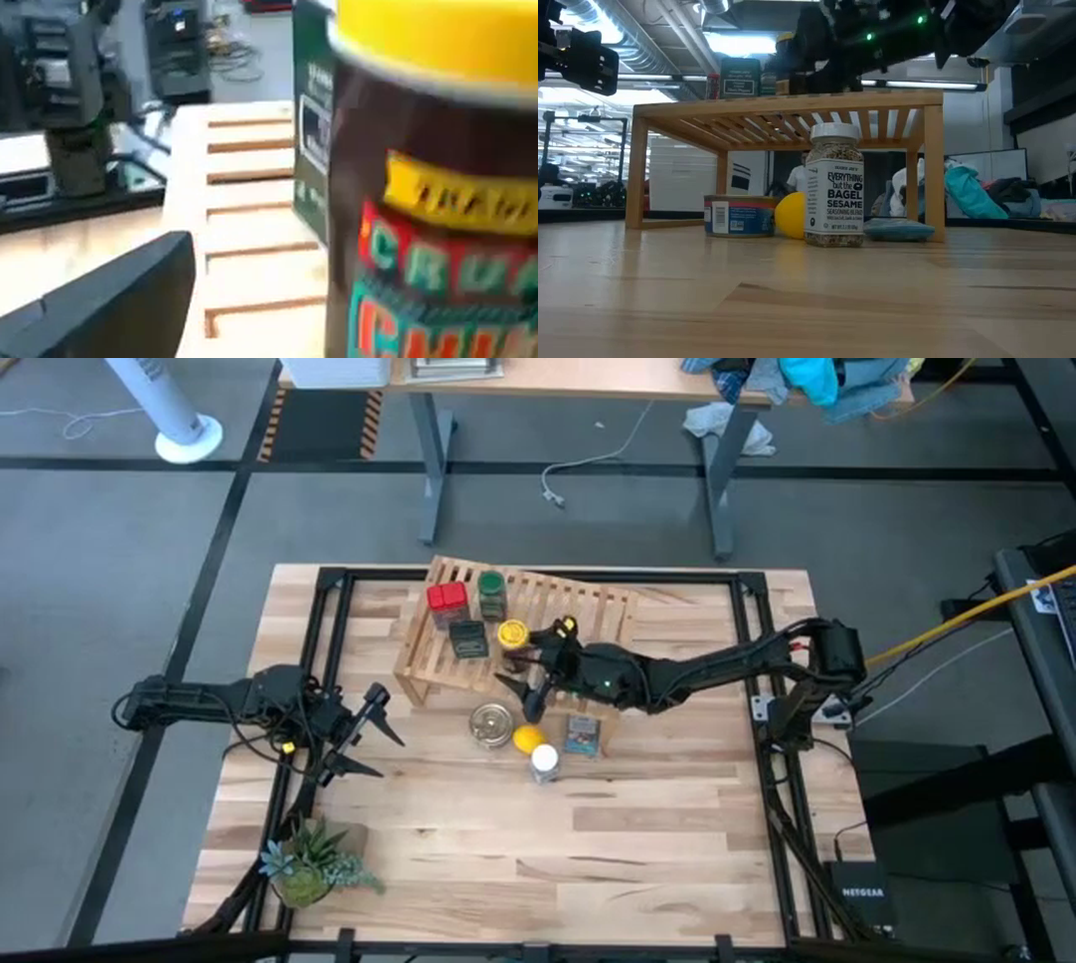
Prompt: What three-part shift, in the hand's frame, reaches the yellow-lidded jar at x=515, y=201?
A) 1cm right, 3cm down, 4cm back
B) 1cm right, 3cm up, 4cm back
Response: B)

